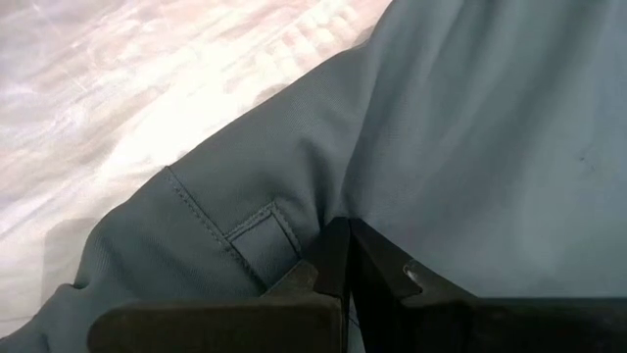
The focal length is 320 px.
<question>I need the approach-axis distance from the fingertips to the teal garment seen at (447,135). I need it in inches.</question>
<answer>1.0 inches</answer>
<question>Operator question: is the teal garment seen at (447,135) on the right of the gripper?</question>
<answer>Yes</answer>
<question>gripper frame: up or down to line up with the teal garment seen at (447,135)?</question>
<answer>Up</answer>
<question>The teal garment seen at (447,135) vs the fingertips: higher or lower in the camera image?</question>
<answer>Higher</answer>
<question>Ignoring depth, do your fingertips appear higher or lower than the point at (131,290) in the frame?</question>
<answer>Higher</answer>
